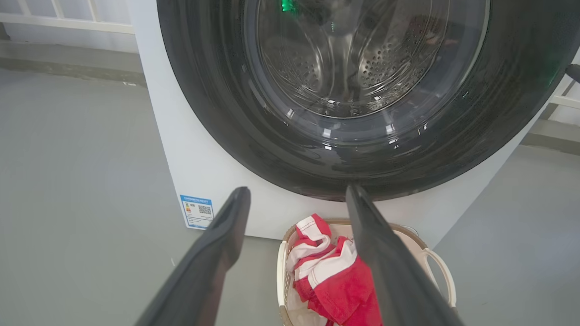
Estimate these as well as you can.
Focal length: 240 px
Prompt: In terms of distance to the camera, which is greater: point column 121, row 240 or the door at column 204, row 79?
Response: Point column 121, row 240.

Prompt: Distance from point column 332, row 136 to the door at column 204, row 79, in inches?
Response: 8 inches.

Prompt: distance from camera to point column 487, row 300, in inches?
Response: 21 inches.

Prompt: For this image, determine the depth of point column 332, row 136. (in inches)
Response: 16 inches.

Prompt: please estimate depth for point column 130, row 280
(in inches)
Response: 20 inches.

Prompt: What is the distance between the camera and point column 69, row 179, in inches?
Response: 27 inches.

Prompt: Distance, point column 121, row 240 to point column 289, row 263, in inches?
Response: 16 inches.

